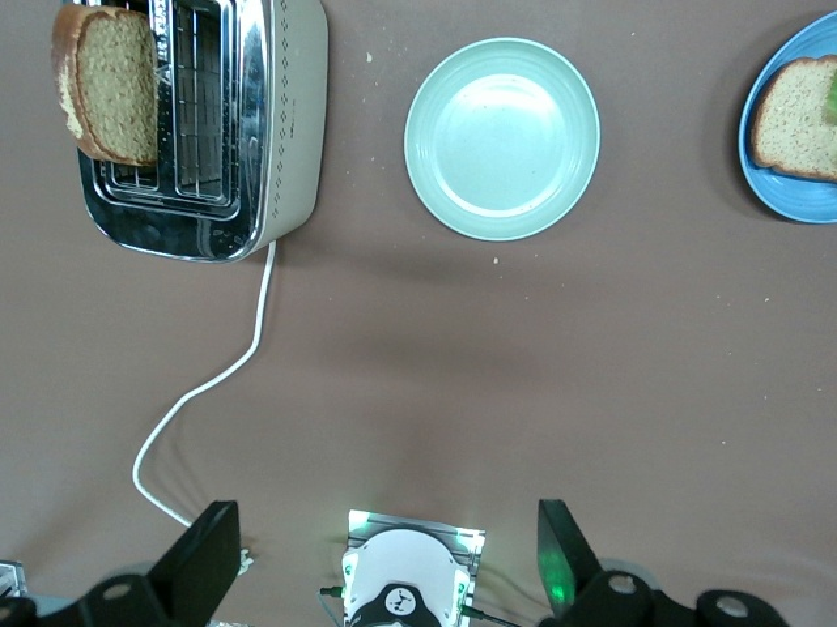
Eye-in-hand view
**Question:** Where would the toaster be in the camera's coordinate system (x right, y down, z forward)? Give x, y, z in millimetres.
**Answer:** (-131, -185, 364)

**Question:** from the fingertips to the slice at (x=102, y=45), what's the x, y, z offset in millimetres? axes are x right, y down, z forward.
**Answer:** (-208, -249, 178)

